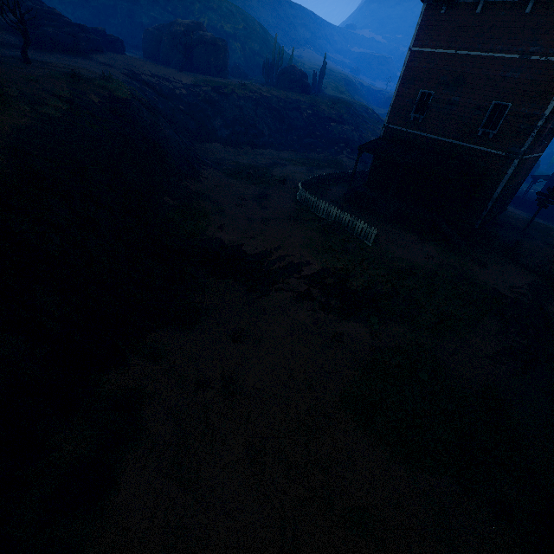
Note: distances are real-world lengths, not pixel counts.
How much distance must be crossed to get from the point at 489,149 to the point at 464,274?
7.10 meters

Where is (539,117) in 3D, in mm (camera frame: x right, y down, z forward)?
(12708, -7725, 13398)

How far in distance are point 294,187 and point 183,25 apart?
3095cm

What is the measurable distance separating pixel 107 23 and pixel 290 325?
63.3 meters

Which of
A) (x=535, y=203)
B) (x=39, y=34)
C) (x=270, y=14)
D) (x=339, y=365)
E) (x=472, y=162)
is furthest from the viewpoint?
(x=270, y=14)

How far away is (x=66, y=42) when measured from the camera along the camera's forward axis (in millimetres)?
23516

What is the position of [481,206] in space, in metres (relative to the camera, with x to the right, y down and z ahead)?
(11.91, -4.10, 16.11)

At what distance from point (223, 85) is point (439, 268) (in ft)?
99.9

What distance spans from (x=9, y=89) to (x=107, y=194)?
6.27 m

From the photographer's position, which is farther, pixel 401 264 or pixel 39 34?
pixel 39 34

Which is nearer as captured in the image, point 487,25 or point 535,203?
point 487,25

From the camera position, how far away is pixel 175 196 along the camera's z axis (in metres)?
15.5

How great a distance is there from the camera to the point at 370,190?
64.5 feet

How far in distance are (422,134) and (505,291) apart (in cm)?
1038

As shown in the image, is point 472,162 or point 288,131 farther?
point 288,131

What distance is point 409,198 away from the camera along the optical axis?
18.3 m

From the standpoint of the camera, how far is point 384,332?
1248cm

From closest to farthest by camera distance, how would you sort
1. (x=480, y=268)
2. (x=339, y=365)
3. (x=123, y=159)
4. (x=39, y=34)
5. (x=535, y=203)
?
(x=339, y=365) → (x=123, y=159) → (x=480, y=268) → (x=39, y=34) → (x=535, y=203)

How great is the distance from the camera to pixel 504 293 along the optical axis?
13.8m

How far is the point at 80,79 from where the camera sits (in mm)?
15547

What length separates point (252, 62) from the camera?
53812 millimetres

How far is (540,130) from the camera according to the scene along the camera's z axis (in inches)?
556

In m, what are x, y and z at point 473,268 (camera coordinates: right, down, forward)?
(10.44, -0.44, 14.69)
